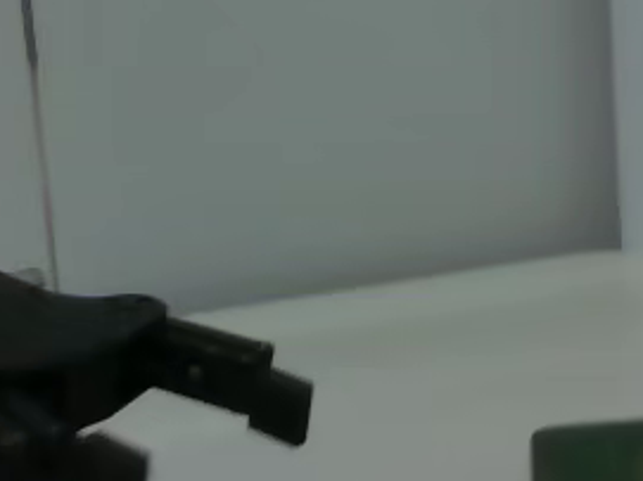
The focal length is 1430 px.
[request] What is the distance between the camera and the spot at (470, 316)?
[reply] The estimated depth of the spot at (470, 316) from the camera is 805 mm.
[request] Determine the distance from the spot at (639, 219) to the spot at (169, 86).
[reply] As the crow flies, the spot at (639, 219) to the spot at (169, 86) is 313 mm.
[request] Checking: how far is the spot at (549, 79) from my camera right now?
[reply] The distance from the camera to the spot at (549, 79) comes out to 937 mm.
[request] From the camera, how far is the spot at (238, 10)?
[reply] The distance from the camera to the spot at (238, 10) is 846 mm.
